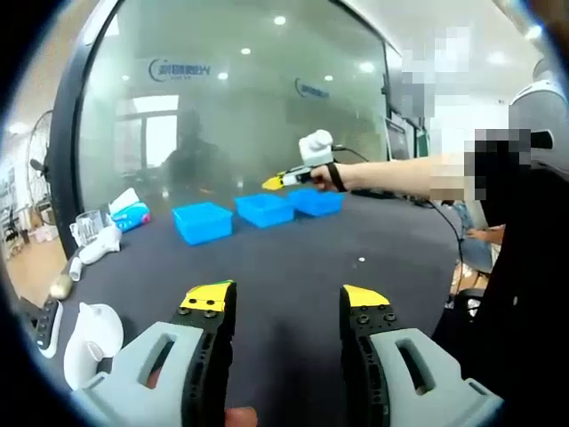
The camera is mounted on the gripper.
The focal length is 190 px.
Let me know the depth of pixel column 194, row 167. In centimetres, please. 59.1 centimetres
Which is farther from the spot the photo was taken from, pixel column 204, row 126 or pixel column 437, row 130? Pixel column 437, row 130
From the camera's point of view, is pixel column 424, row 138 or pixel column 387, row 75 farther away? Pixel column 424, row 138
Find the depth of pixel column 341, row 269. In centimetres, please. 28.7 centimetres
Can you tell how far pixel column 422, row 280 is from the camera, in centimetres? 22.8 centimetres
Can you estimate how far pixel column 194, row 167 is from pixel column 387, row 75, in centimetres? 90.2 centimetres
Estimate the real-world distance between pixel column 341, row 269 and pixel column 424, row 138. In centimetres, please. 153.5 centimetres
